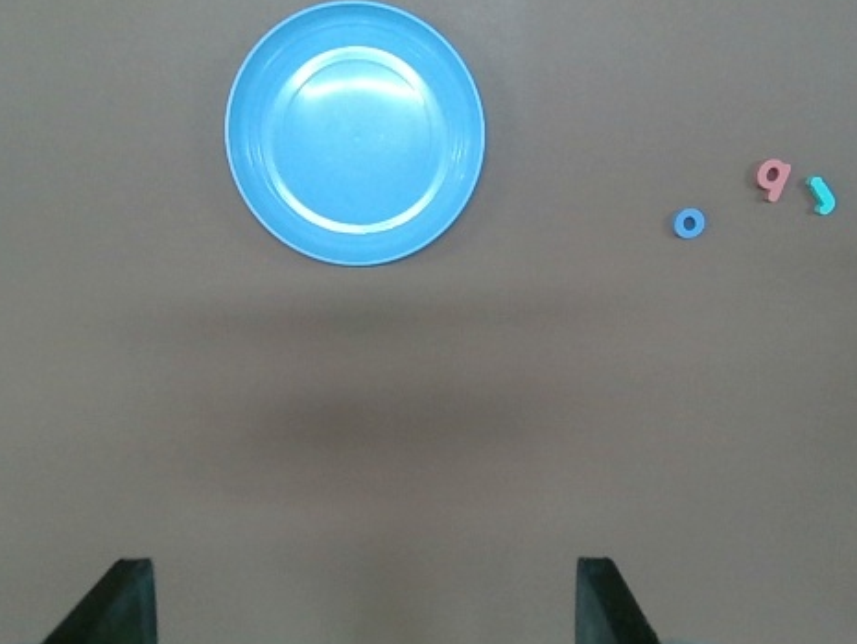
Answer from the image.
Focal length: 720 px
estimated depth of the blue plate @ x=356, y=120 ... 55.8cm
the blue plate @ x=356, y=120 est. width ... 19.8cm
